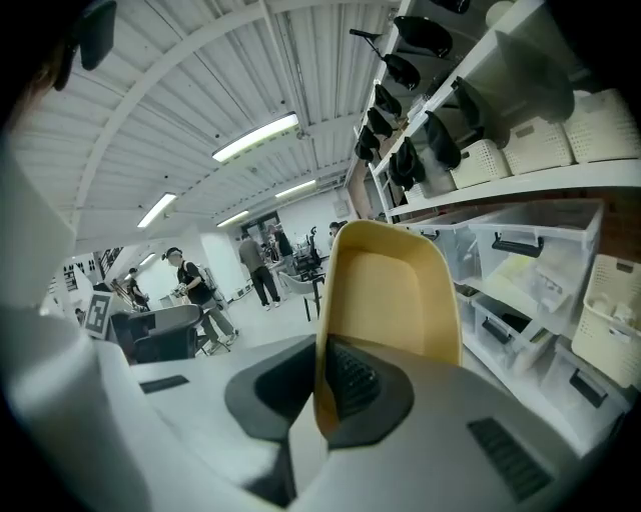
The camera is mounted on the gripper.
pixel (228,193) distance from lens (feet)	11.3
depth order pixel (265,334) vs pixel (193,329) - farther	pixel (265,334)
direct distance pixel (338,136)–pixel (349,133) (feet)	0.8
pixel (193,329)–pixel (269,270) distance (feet)	9.6
3D dist pixel (228,193) to pixel (264,321) (feet)	11.0
